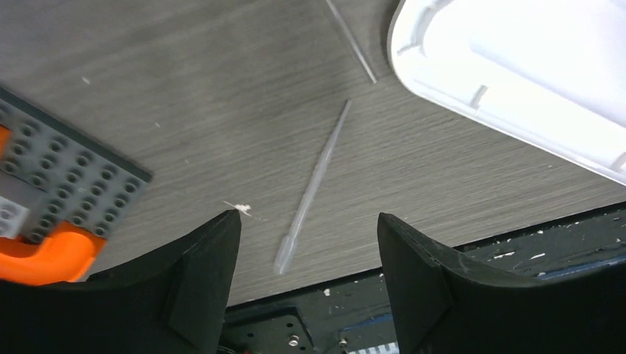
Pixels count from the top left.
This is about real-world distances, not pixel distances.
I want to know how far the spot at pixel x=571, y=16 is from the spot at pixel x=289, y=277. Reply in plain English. Straight-line distance, the spot at pixel x=571, y=16 to the spot at pixel x=289, y=277: 271 mm.
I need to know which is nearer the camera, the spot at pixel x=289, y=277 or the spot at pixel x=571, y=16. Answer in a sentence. In the comparison between the spot at pixel x=289, y=277 and the spot at pixel x=571, y=16, the closer to the camera is the spot at pixel x=571, y=16.
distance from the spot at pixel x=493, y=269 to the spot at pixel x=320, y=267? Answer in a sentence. The spot at pixel x=493, y=269 and the spot at pixel x=320, y=267 are 212 mm apart.
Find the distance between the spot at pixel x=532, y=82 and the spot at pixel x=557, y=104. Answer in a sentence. distance from the spot at pixel x=532, y=82 to the spot at pixel x=557, y=104 is roughly 27 mm
